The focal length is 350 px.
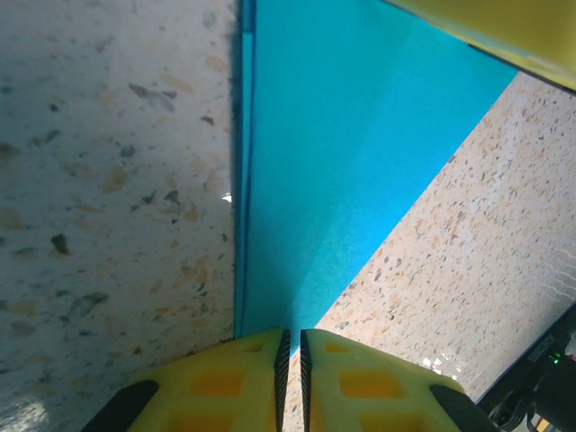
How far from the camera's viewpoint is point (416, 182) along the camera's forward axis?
0.330 feet

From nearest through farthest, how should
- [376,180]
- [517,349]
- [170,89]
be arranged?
[170,89]
[376,180]
[517,349]

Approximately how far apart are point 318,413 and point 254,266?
0.031m

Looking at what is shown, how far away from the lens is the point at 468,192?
123mm

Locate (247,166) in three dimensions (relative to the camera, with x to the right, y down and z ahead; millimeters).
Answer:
(-8, -9, 65)

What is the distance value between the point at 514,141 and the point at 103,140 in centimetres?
13.7

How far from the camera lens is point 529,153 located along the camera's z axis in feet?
0.466

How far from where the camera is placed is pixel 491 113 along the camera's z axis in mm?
111

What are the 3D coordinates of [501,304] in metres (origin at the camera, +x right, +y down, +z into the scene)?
(0.128, 0.053, 0.208)

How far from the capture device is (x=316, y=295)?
0.311 feet

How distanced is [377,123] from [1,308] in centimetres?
7.8

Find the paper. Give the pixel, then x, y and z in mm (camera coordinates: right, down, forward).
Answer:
(333, 162), at (10, -12, 78)

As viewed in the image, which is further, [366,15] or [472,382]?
[472,382]

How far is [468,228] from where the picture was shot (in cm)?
13.5

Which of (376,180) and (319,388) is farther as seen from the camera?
(376,180)

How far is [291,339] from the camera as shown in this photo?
0.096 meters

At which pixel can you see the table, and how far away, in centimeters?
(108, 180), 5.2 centimeters

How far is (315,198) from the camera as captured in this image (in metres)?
0.080

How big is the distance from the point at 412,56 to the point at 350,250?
0.050 m
